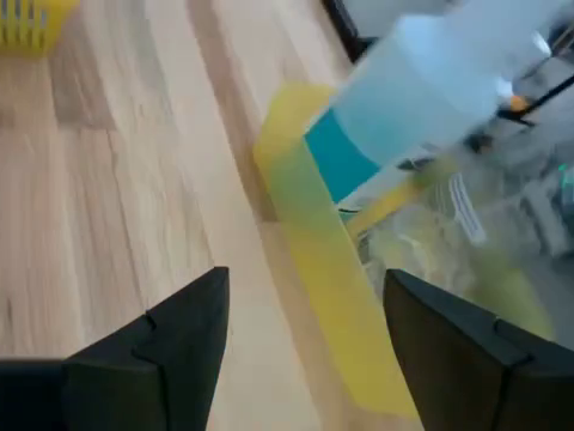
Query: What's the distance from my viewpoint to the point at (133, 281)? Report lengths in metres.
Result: 0.24 m
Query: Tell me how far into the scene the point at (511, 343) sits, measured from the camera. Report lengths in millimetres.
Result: 67 mm
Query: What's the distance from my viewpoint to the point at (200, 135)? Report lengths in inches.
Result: 13 in
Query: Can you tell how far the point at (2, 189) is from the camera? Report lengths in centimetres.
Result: 22 cm
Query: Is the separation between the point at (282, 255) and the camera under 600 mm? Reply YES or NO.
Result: YES
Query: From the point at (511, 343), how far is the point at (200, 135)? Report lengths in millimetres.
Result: 290 mm
